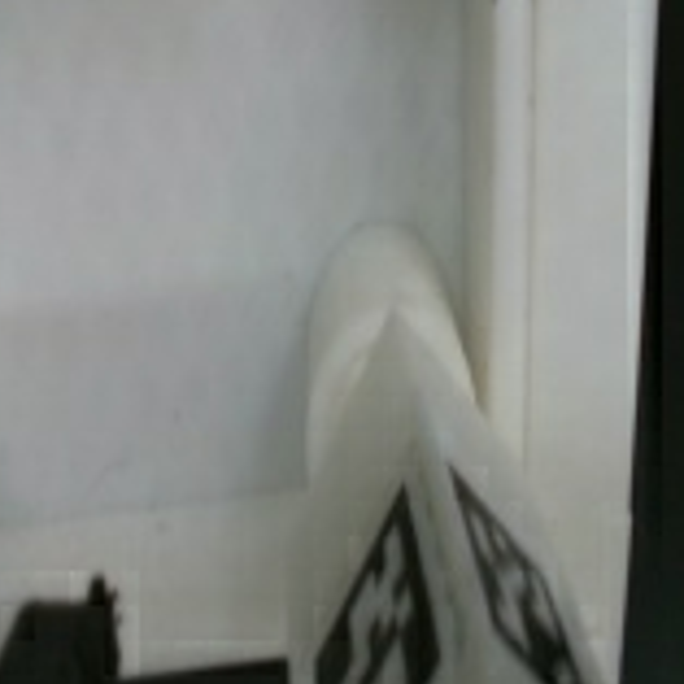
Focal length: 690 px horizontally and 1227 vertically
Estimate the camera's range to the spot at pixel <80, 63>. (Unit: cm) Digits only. 13.7
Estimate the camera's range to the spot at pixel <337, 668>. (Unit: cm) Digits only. 9.7
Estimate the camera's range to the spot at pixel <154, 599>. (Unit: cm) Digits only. 14.2
